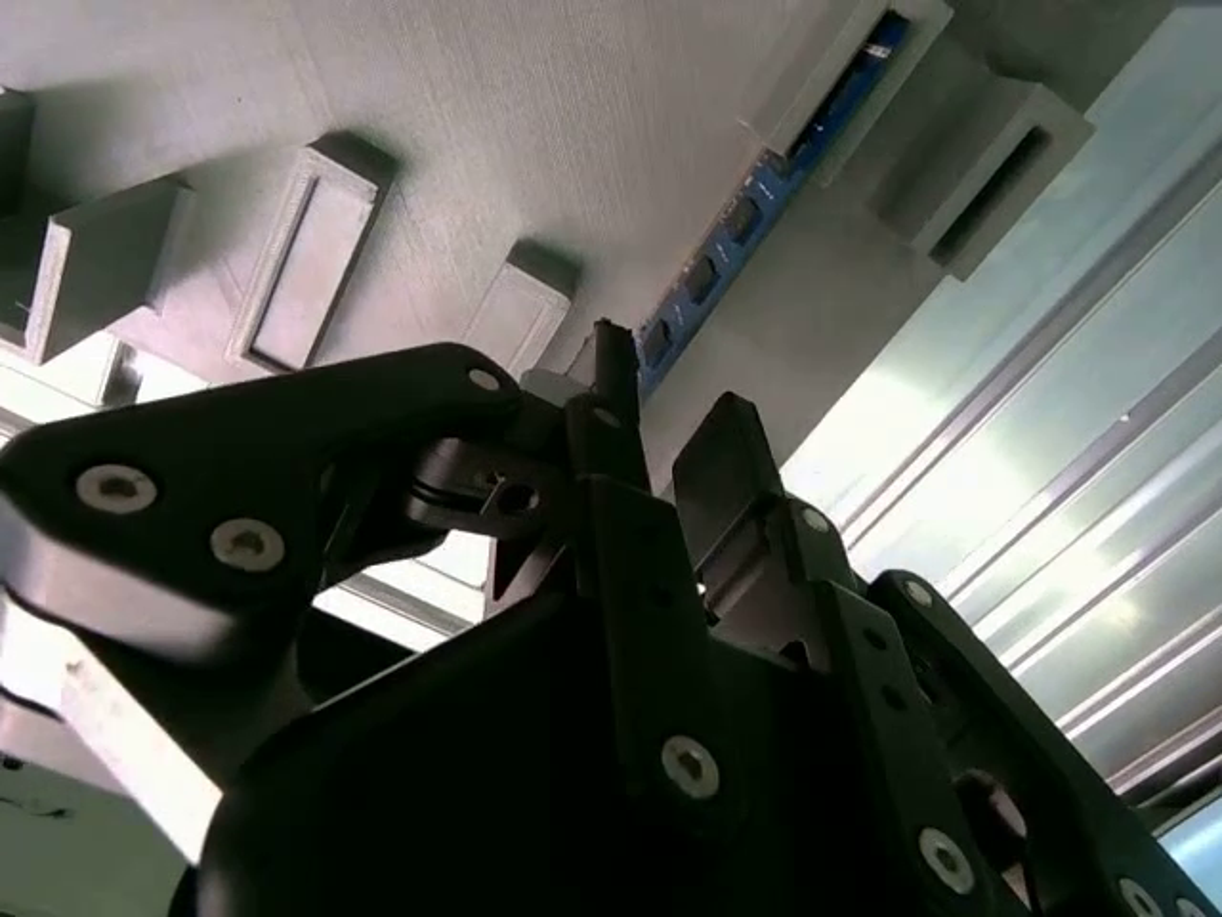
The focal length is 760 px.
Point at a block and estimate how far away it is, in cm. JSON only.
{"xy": [340, 180], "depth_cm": 15.7}
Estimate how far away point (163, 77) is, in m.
0.158
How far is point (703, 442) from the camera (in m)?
0.151
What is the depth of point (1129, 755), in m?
0.270
